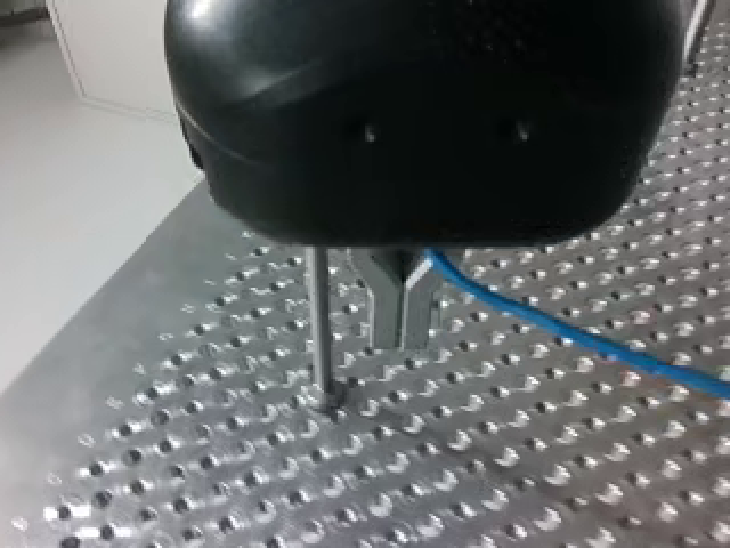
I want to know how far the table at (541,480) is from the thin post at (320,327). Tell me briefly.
approx 107 mm
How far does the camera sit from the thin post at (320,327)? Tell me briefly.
Approximately 270 mm.
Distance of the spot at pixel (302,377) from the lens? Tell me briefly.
Close to 311 mm.
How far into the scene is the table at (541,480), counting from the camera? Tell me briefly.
Looks like 277 mm.
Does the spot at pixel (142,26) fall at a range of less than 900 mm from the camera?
No.
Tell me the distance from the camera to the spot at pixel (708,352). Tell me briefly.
The depth is 327 mm.
